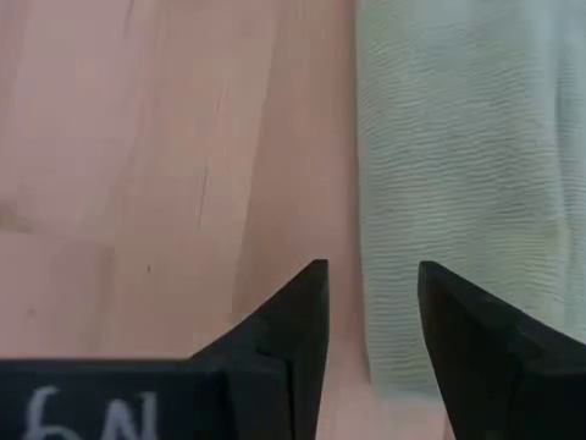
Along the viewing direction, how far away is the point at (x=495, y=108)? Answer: Maybe 14.8 centimeters.
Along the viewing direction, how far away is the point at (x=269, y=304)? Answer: Maybe 8.0 centimeters.
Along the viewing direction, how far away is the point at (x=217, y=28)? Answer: Maybe 16.5 centimeters.
